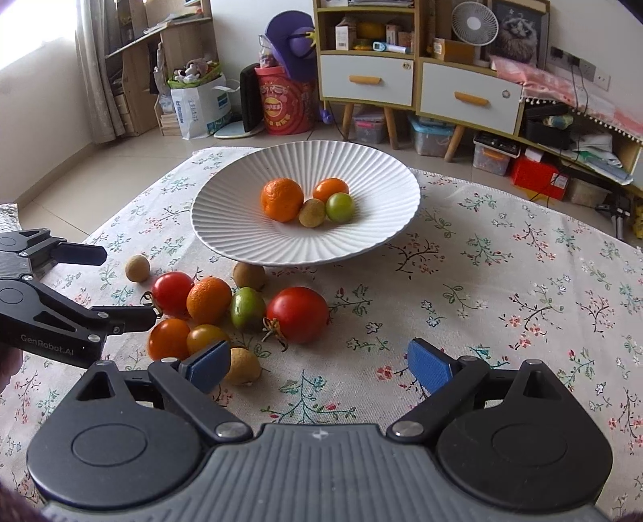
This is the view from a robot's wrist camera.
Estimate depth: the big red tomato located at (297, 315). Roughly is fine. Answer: 18 cm
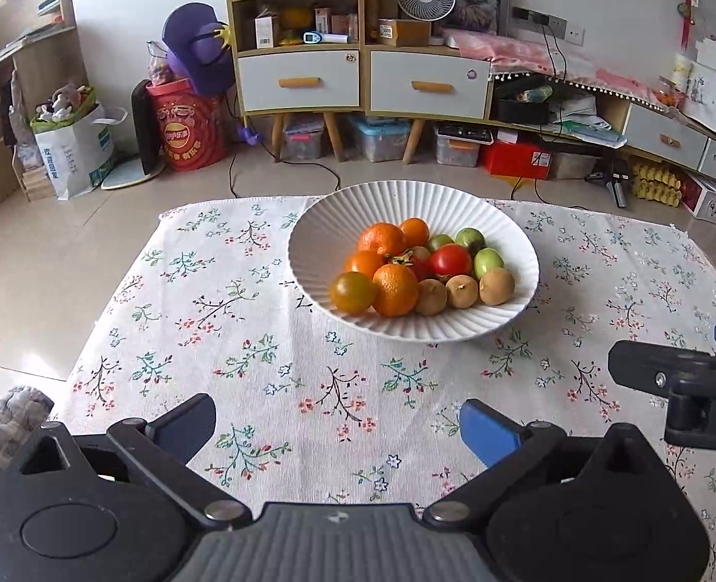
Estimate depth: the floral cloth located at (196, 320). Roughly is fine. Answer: 30 cm
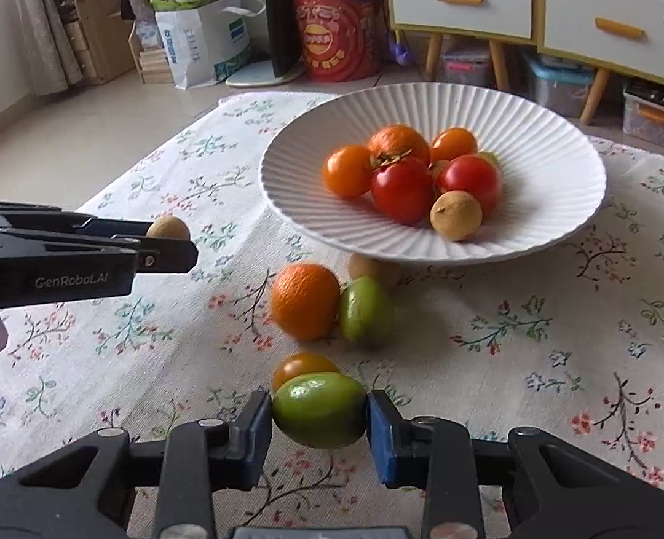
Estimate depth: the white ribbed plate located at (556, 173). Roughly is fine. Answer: 25 cm
